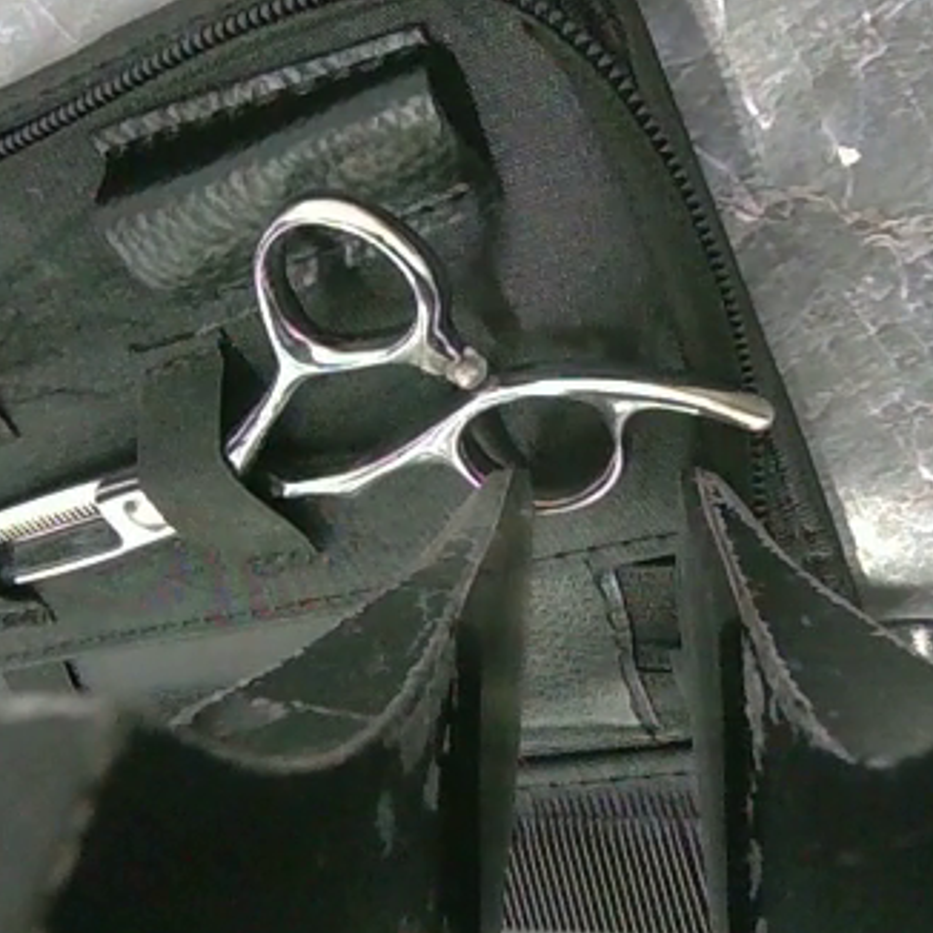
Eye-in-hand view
For the fingers to line up with the scissors near (115, 505), the hand should shift 79 mm left.
Along the tool axis, the scissors near (115, 505) sits beyond the tool tip by 15 mm.
